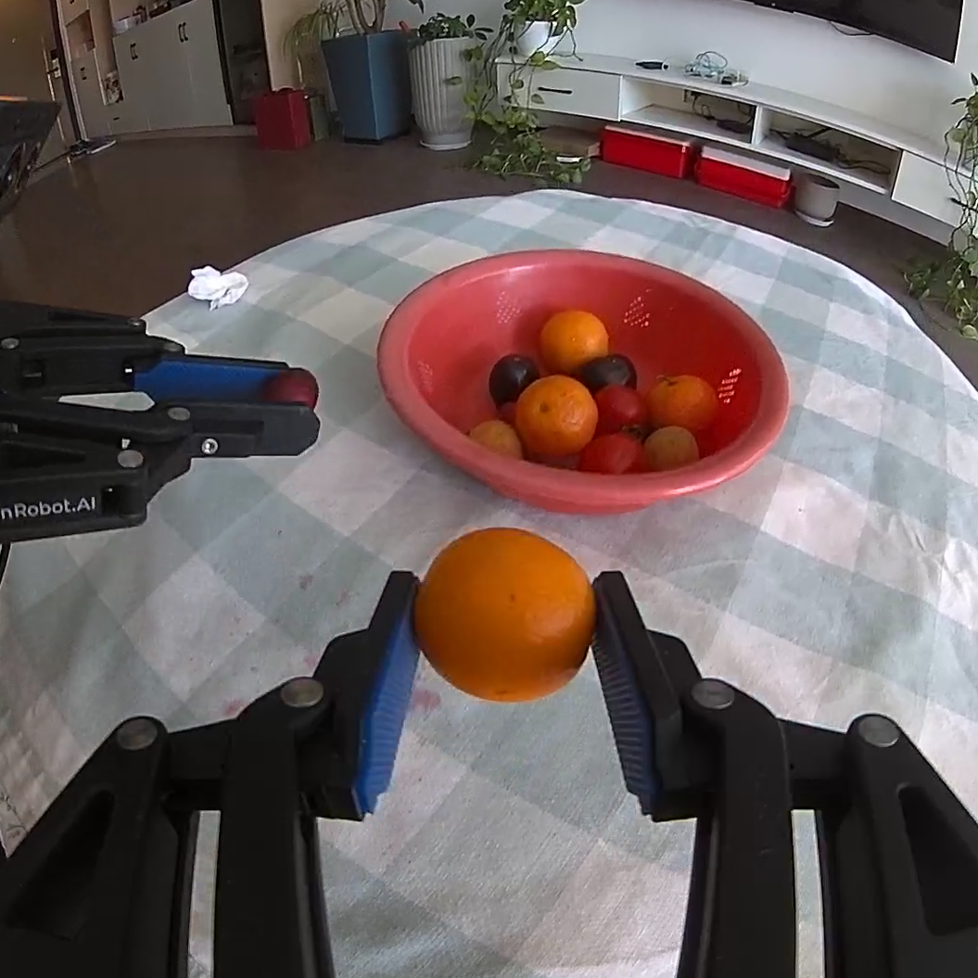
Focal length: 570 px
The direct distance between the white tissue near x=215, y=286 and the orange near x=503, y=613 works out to 395 millimeters.
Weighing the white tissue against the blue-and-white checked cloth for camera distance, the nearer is the blue-and-white checked cloth.
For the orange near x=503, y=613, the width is 35 millimeters.
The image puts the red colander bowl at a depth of 322 millimeters.
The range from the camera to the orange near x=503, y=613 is 102 millimeters.
